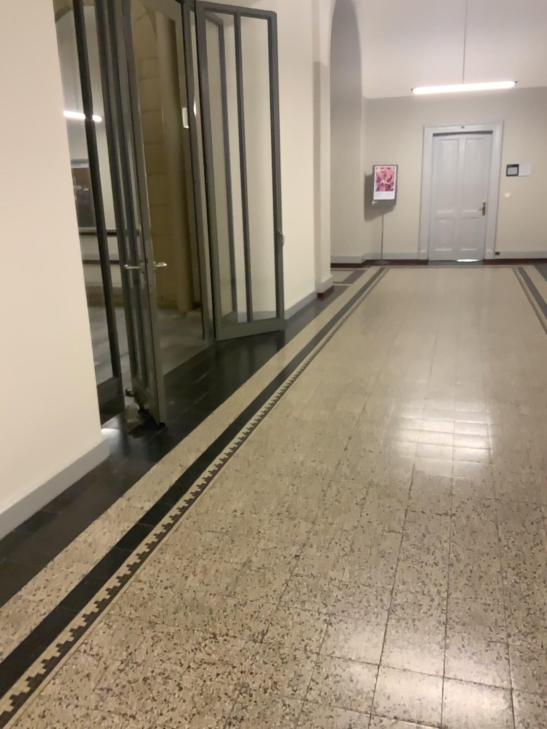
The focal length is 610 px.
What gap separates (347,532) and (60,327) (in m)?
1.73

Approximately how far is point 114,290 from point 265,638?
2972 millimetres

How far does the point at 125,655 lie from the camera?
2.04 meters

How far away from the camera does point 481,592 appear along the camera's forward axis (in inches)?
90.0

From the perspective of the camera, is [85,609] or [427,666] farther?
[85,609]

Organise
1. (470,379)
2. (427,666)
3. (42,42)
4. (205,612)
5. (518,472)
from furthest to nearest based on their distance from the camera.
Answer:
(470,379), (518,472), (42,42), (205,612), (427,666)

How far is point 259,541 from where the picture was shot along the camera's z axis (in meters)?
2.67

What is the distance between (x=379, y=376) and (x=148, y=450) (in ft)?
6.71

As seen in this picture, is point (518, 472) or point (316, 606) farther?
point (518, 472)

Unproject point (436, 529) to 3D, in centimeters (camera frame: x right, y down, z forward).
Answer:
(73, 77, 271)

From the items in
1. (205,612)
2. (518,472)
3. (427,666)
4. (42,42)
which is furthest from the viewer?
(518,472)

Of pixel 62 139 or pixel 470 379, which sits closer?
pixel 62 139

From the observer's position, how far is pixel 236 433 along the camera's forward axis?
152 inches

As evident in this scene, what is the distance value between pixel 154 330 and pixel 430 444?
183 cm

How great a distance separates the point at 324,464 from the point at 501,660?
1.54 m

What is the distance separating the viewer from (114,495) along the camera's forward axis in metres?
3.10

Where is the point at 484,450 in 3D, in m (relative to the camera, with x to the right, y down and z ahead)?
(1.22, 0.54, 3.50)

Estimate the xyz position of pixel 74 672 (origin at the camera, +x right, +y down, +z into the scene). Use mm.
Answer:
(-643, 1024, 1977)

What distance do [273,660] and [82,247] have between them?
3.29 m

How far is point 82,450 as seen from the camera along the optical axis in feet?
10.9

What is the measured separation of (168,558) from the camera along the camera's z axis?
2566 mm

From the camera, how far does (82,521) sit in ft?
9.43

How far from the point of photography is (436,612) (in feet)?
7.19
